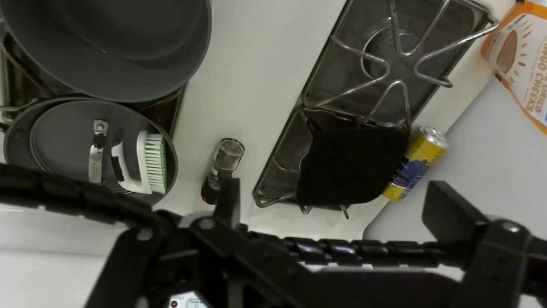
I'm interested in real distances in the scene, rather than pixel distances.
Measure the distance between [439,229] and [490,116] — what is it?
50.9 centimetres

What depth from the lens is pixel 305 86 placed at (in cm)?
52.3

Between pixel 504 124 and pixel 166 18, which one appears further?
pixel 504 124

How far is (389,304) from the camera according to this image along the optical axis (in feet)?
0.275

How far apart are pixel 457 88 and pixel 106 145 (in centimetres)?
54.4

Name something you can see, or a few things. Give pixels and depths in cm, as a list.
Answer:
- yellow can (415, 163): 60.7 cm

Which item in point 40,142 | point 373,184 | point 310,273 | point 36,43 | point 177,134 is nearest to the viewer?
point 310,273

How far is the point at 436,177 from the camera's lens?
641 millimetres

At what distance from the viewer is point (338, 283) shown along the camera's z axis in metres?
0.084

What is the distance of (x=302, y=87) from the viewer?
1.712 ft

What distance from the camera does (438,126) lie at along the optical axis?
0.620 meters

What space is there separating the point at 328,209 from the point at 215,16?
17.51 inches

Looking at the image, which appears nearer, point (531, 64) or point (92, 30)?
point (92, 30)

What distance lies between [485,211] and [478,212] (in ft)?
1.641

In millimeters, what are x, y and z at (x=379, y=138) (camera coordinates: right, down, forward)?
(174, -25, 572)

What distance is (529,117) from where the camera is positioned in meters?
0.484

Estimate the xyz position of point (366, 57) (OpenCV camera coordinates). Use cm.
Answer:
(13.5, -13.9, 50.2)

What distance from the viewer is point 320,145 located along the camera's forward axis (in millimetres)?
556
